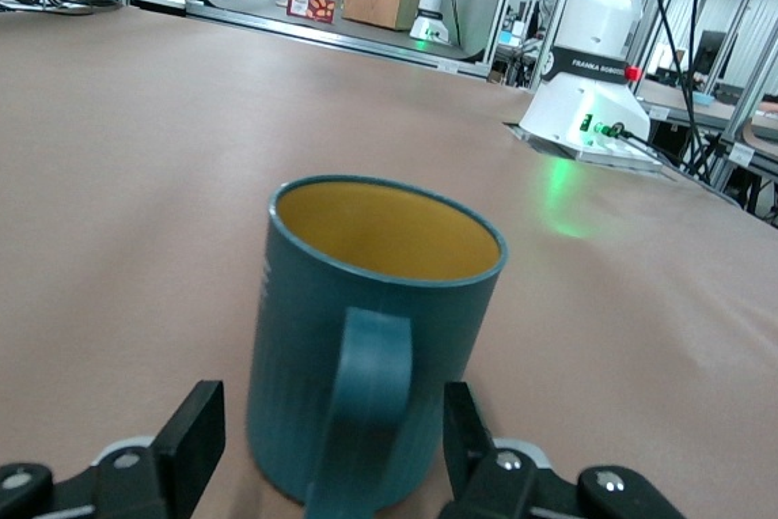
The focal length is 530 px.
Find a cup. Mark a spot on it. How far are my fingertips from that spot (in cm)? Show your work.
Where the fingertips would meet: pixel (333, 401), depth ≈ 16.4 cm
Cup: pixel (295, 333), depth ≈ 15.2 cm
Ahead = object depth - fingertip depth = 15.2 - 16.4 = -1.2 cm
Right of the fingertips ≈ -1.0 cm
Down from the fingertips ≈ -2.4 cm
Straight-line distance = sqrt(ahead^2 + right^2 + down^2) = sqrt((-1.2)^2 + (-1.0)^2 + (-2.4)^2) = 2.9 cm
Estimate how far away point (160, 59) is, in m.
0.856
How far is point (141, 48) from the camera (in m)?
0.909
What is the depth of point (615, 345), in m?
0.313
